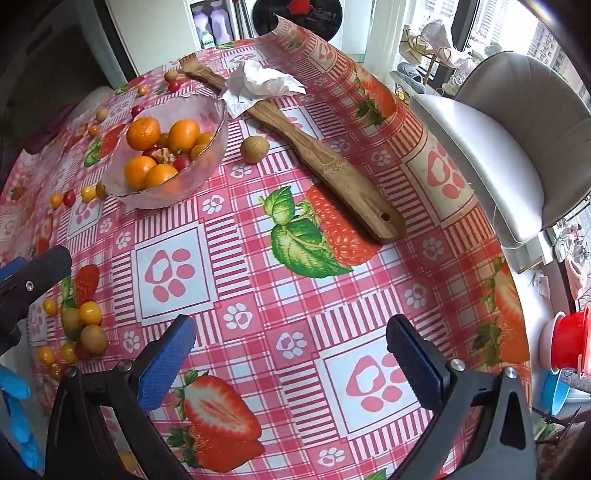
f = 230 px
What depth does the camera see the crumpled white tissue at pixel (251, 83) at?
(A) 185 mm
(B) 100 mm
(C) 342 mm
(A) 185 mm
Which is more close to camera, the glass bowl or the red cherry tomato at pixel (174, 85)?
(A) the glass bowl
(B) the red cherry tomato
(A) the glass bowl
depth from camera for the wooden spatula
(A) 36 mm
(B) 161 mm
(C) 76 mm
(B) 161 mm
